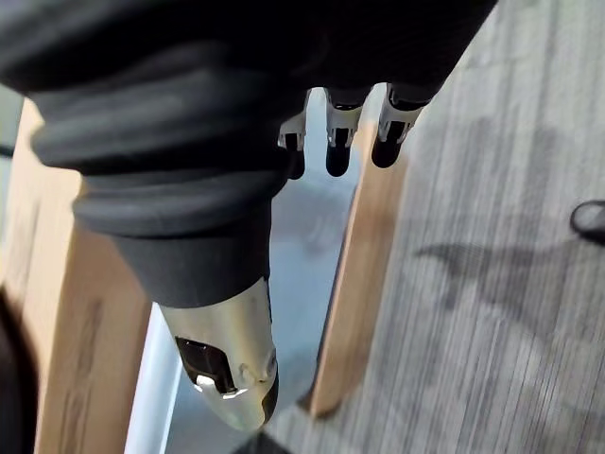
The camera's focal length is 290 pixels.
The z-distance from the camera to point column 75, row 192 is 7.5 inches.
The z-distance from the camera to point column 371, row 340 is 25.5 inches.
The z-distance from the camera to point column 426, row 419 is 22.4 inches.
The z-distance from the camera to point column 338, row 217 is 19.1 inches.
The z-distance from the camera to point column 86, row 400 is 8.3 inches.
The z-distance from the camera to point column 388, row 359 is 24.4 inches.
